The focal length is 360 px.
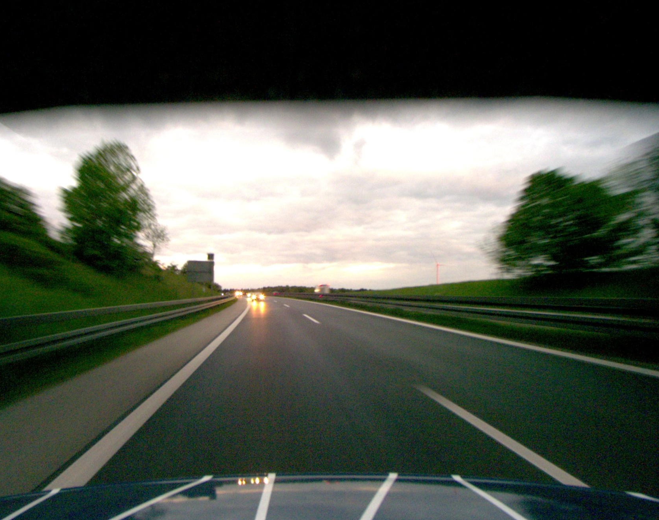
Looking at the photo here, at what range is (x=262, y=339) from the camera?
38.1 ft

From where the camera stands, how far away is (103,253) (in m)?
26.2

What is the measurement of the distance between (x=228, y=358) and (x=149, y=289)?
66.3 ft

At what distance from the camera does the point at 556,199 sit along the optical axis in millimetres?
34486

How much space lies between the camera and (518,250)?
1545 inches

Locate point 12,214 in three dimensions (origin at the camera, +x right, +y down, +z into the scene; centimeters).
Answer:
(-1987, -295, 1995)

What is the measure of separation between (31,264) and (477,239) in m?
44.9

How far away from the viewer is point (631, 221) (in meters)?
31.8

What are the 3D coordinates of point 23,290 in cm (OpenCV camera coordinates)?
(-1222, 116, 1250)

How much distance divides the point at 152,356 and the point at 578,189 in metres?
36.2

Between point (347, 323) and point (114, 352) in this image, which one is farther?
point (347, 323)

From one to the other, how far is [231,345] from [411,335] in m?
5.83

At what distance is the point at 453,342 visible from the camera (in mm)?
10488

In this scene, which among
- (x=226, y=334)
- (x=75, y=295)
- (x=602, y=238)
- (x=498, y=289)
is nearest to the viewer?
(x=226, y=334)

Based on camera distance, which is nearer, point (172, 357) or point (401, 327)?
point (172, 357)

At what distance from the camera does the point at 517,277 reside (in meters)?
44.3

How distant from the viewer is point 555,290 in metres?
34.4

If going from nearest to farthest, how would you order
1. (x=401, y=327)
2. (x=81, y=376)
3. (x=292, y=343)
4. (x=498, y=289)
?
(x=81, y=376)
(x=292, y=343)
(x=401, y=327)
(x=498, y=289)

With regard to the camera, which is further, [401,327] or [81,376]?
[401,327]

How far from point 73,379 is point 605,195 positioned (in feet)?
117

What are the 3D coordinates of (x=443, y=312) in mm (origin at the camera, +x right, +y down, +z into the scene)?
(4302, 2148, 14942)

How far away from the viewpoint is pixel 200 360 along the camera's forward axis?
27.5ft

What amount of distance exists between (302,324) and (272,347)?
253 inches
